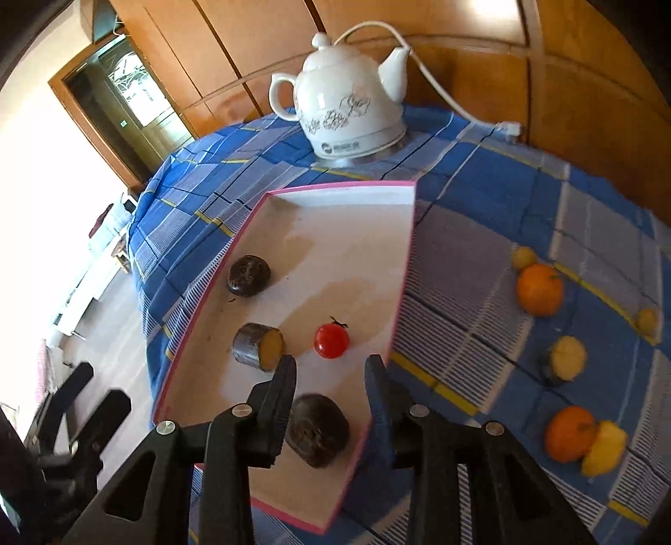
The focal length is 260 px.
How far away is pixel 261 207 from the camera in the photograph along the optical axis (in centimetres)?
30.4

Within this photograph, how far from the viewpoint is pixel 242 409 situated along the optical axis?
0.252 feet

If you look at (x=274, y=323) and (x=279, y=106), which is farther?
(x=279, y=106)

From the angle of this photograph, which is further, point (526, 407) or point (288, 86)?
point (288, 86)

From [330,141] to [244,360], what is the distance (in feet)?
0.96

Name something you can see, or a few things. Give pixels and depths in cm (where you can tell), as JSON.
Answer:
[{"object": "tray", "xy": [336, 189], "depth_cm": 26.9}, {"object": "small tomato", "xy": [331, 341], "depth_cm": 17.9}, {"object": "cut stub", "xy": [259, 347], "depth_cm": 18.0}, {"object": "dark round fruit", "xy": [318, 432], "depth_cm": 14.0}, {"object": "kettle", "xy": [348, 105], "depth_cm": 25.4}, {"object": "lemon wedge", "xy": [606, 447]}]

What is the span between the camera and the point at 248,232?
0.949 feet

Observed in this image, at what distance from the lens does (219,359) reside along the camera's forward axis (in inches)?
9.05

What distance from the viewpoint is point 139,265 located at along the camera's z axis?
0.43 m

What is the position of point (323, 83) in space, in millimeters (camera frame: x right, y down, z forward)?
(-9, -261, 242)

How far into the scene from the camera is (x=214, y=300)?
0.26 m

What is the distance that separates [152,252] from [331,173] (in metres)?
0.38

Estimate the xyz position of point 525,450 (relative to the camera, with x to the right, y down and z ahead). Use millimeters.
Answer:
(59, 47, 50)

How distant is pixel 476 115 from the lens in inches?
11.85

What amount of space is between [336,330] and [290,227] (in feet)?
0.53

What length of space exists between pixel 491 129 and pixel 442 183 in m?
0.19

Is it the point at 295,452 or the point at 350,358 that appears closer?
the point at 295,452

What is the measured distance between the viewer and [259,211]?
0.30 meters
